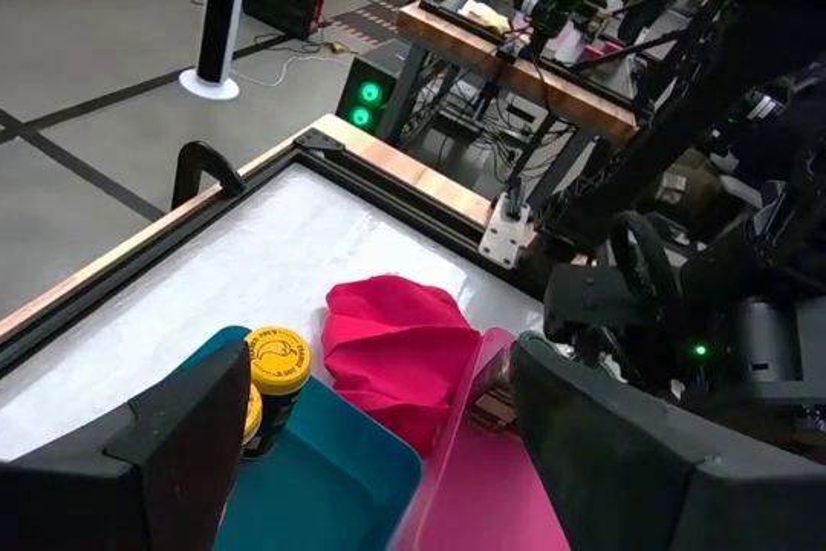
### Relative to the yellow-lidded spice jar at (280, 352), does the gripper go away from or toward it when sliding slightly left in the camera's view?
toward

### Where would you grab the yellow-lidded spice jar, its right or left side, to pull it out toward the nearest side edge of the image?
left

